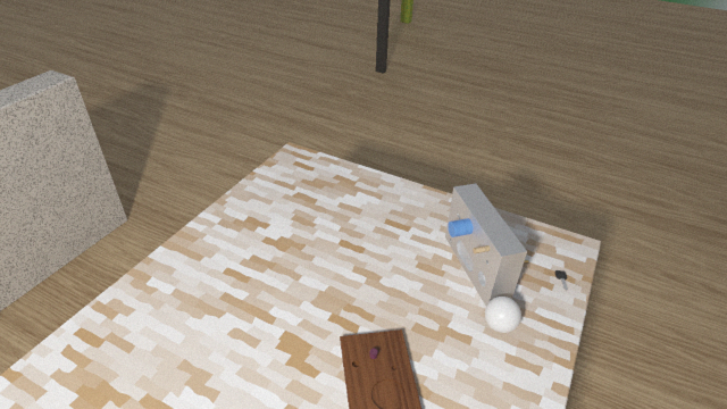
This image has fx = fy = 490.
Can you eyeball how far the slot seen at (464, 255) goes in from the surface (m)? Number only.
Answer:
0.006
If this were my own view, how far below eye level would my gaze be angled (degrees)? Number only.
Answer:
39
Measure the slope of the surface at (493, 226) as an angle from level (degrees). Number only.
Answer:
0
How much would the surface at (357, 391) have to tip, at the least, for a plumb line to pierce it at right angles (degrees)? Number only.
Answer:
0
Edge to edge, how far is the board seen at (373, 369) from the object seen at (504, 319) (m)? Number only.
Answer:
0.135
